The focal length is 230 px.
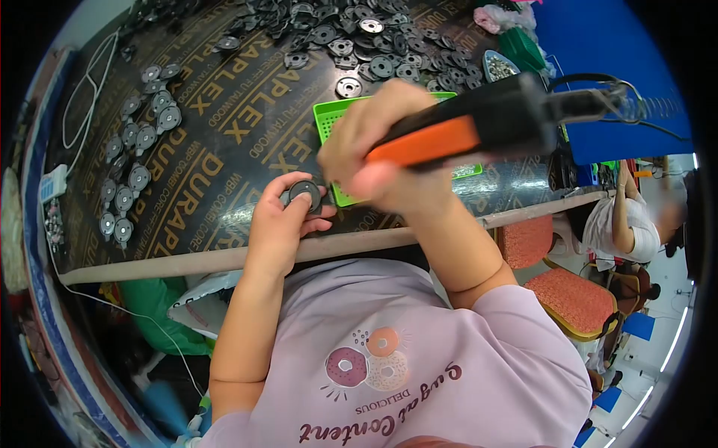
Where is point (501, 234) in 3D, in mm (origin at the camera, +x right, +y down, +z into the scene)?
(596, 26, 775)

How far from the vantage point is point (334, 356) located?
21.0cm

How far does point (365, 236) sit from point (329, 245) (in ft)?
0.17

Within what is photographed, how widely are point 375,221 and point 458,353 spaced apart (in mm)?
219

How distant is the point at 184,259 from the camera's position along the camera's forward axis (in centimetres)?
28.5

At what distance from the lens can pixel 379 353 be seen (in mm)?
213

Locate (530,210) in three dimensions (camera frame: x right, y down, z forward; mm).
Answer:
(398, -40, 397)

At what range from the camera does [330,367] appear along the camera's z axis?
198 millimetres

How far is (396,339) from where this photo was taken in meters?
0.22

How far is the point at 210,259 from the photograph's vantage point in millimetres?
295

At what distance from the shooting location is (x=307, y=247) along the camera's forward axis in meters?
0.32

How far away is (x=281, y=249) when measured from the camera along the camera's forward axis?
24.5 cm

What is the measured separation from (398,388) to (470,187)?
342 mm

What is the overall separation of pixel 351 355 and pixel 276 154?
282 millimetres

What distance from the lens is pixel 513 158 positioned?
0.39 metres

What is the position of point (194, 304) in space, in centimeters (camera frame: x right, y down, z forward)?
(-47.5, 23.2, 54.7)
